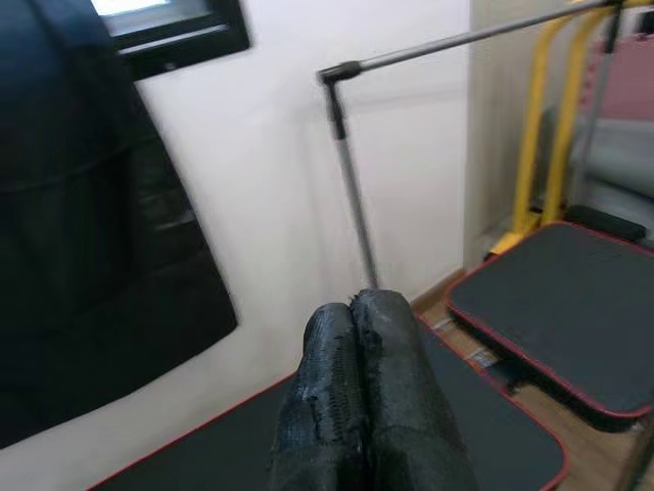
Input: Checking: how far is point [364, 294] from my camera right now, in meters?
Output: Roughly 0.099 m from the viewpoint.
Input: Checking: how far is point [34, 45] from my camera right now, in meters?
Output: Roughly 0.462 m from the viewpoint.
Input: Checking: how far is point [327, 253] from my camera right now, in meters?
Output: Roughly 0.881 m from the viewpoint.
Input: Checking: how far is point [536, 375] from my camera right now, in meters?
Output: Roughly 0.504 m from the viewpoint.
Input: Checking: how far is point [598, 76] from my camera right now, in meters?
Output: Roughly 0.873 m from the viewpoint.
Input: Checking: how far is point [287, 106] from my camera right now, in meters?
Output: Roughly 0.713 m from the viewpoint.
